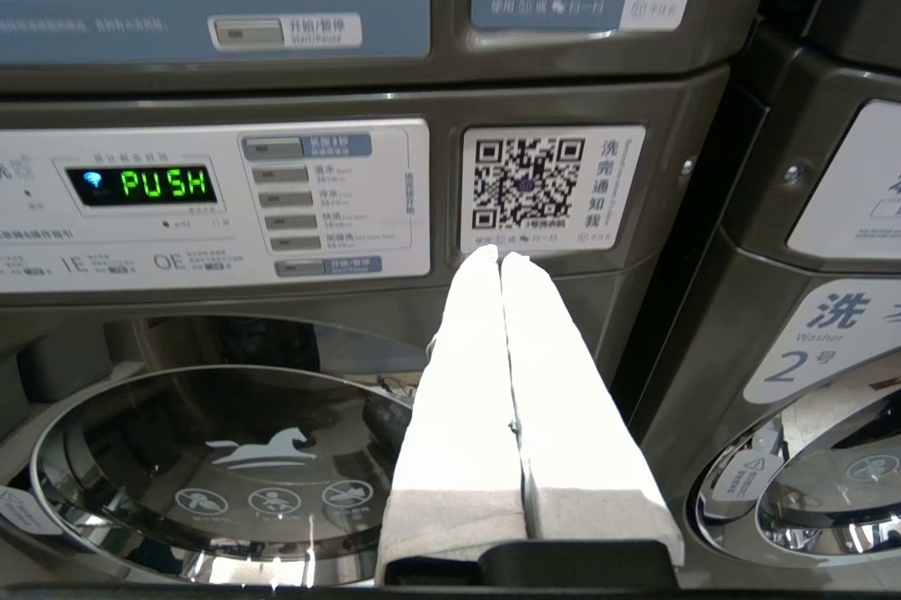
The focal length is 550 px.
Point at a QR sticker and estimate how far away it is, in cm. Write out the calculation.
Pixel: (529, 186)
Opposite edges: (461, 190), (630, 190)
Apparent span = 630 - 461 = 169 px
Physical span: about 10.0 cm
Depth = focal length * physical span / apparent span = 550 * 10.0 / 169 = 32.5 cm
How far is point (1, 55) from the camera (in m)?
0.233
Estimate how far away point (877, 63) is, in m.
0.286
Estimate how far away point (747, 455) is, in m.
0.549
